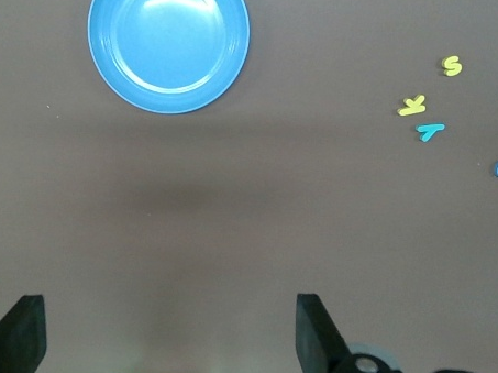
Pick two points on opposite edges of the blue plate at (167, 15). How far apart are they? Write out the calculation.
Actual size ≈ 19.7 cm
Edges: (88, 30), (249, 30)
Size in pixels = 249 − 88 = 161 px
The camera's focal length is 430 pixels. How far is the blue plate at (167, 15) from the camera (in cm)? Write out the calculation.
Distance = focal length × actual size / size in pixels = 430 × 19.7 / 161 = 52.6 cm
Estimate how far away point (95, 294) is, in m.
0.64
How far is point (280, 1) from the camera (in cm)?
52.8
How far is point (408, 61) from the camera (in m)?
0.54
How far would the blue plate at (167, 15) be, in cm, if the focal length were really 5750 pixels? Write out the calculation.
Distance = focal length × actual size / size in pixels = 5750 × 19.7 / 161 = 703.6 cm
